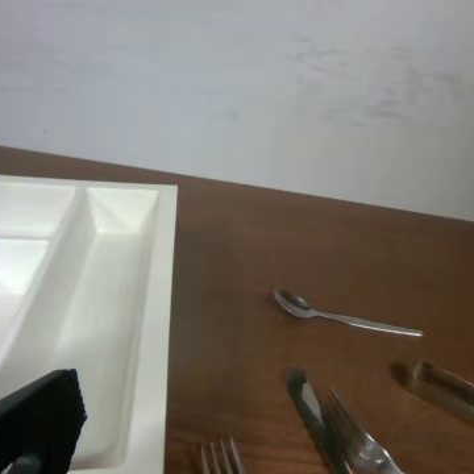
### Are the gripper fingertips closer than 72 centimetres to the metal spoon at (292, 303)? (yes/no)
yes

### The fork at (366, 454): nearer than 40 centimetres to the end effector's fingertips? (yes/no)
yes

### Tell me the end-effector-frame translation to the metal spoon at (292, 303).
right 0.8 centimetres, then down 15.0 centimetres, then forward 26.2 centimetres

